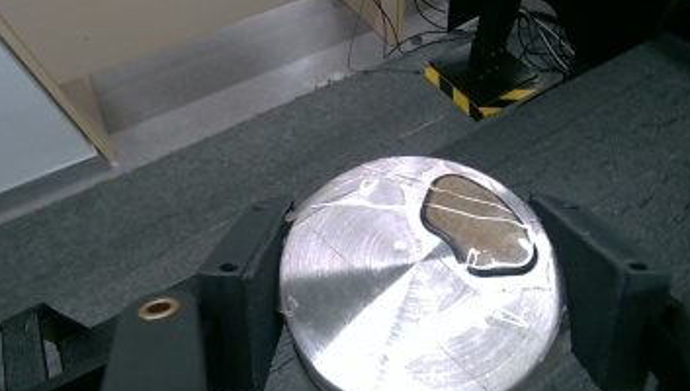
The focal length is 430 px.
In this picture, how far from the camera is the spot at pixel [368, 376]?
about 0.073 metres

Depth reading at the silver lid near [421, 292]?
about 0.080 metres

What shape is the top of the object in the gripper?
Round, like a disc.

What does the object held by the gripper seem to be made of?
It seems to be mostly made of shiny metal.

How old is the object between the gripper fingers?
Can't tell from the photo.

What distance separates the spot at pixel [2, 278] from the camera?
about 1.306 metres

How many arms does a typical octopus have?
Eight.

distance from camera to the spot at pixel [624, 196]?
about 0.538 metres

